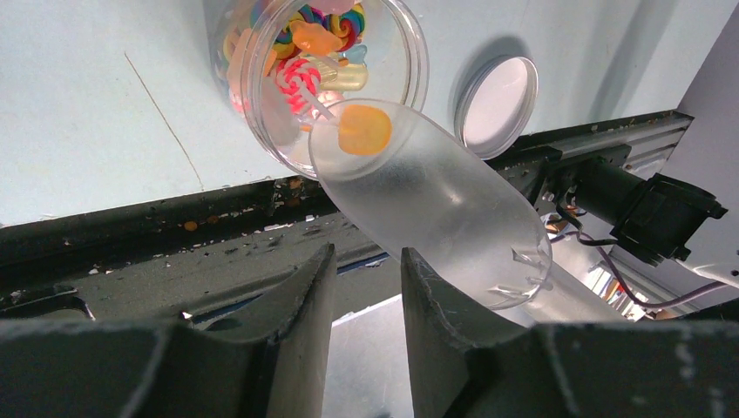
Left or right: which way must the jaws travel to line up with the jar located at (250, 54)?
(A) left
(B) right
(A) left
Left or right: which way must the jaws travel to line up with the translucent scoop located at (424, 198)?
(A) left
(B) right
(B) right
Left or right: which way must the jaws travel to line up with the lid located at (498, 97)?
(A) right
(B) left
(A) right
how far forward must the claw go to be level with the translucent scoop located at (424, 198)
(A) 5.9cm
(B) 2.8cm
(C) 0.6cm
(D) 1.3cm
(B) 2.8cm
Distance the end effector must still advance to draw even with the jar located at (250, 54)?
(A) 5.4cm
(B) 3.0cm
(A) 5.4cm
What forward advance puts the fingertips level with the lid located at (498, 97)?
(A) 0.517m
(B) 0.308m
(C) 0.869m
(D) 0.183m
(D) 0.183m
